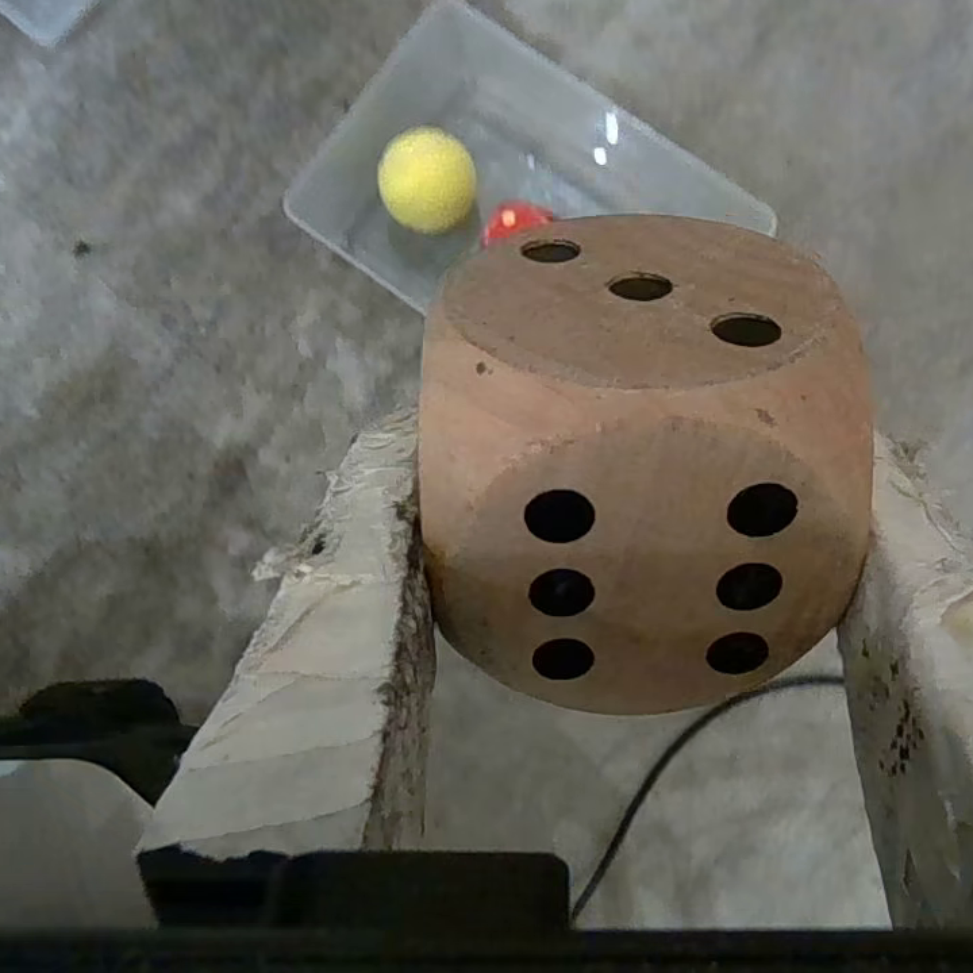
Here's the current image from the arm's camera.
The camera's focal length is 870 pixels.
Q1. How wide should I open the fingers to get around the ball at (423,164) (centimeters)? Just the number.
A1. 6

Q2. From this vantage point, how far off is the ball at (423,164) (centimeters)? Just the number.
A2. 56

